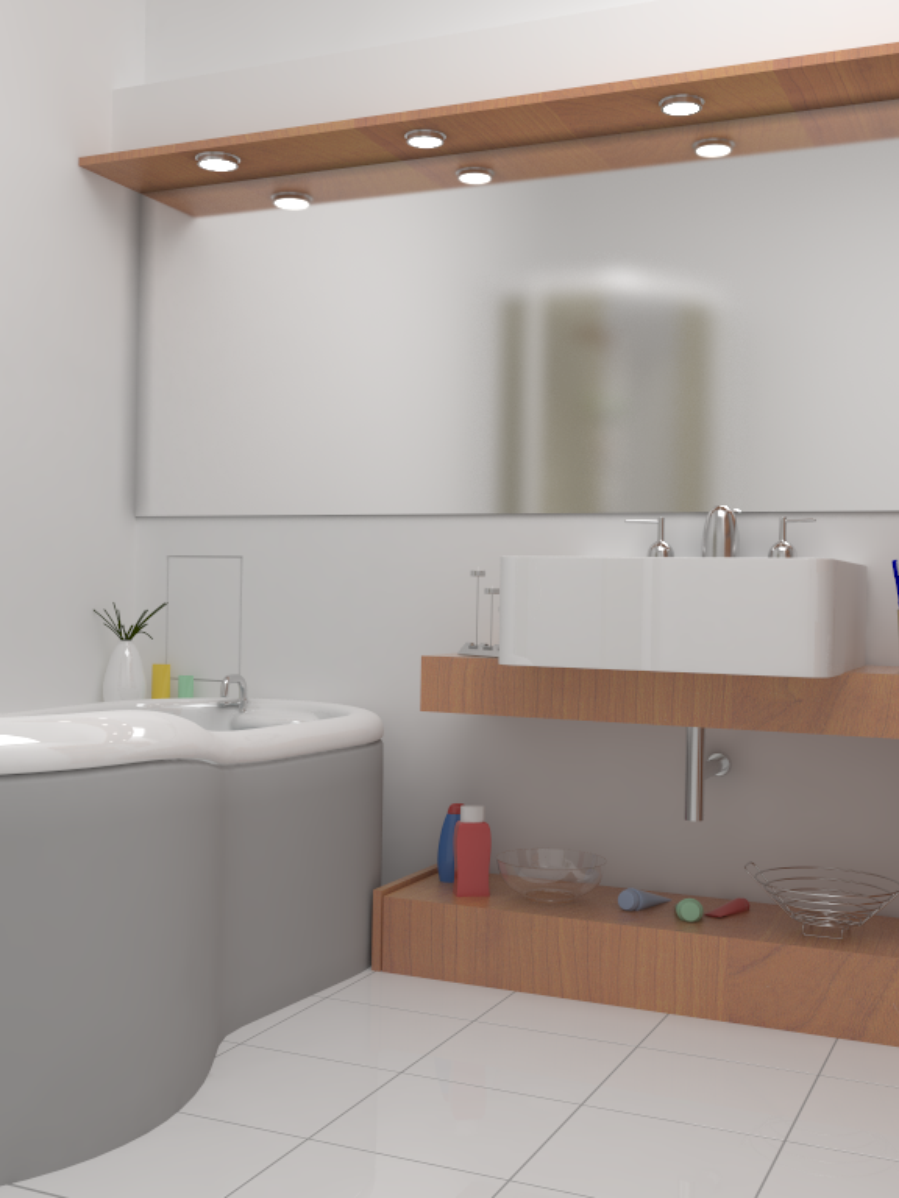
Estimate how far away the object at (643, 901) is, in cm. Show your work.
Endpoints: (617, 899), (669, 899)
Real span ≈ 11.4 cm
Span in the image = 669 - 617 = 52 px
Focal length ≈ 1380 px
Distance from the camera = focal length · real span / span in the image = 1380 · 11.4 / 52 = 302.5 cm
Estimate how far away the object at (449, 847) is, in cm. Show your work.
Endpoints: (451, 804), (444, 882)
Real span ≈ 18.6 cm
Span in the image = √((451 - 444)² + (882 - 804)²) = 78 px
Distance from the camera = focal length · real span / span in the image = 1380 · 18.6 / 78 = 329.1 cm
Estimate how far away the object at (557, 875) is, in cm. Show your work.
Endpoints: (498, 866), (601, 873)
Real span ≈ 23.1 cm
Span in the image = √((601 - 498)² + (873 - 866)²) = 103 px
Distance from the camera = focal length · real span / span in the image = 1380 · 23.1 / 103 = 309.5 cm
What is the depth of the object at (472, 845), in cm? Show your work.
Endpoints: (474, 805), (472, 898)
Real span ≈ 20.9 cm
Span in the image = √((474 - 472)² + (898 - 805)²) = 93 px
Distance from the camera = focal length · real span / span in the image = 1380 · 20.9 / 93 = 310.1 cm
